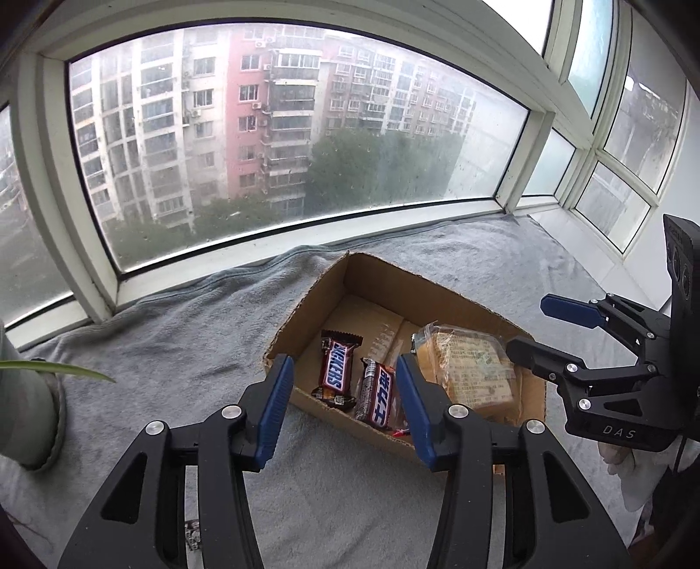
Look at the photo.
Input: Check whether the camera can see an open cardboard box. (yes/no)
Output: yes
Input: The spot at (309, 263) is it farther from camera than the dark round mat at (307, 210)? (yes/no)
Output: The camera can't see the dark round mat from here.
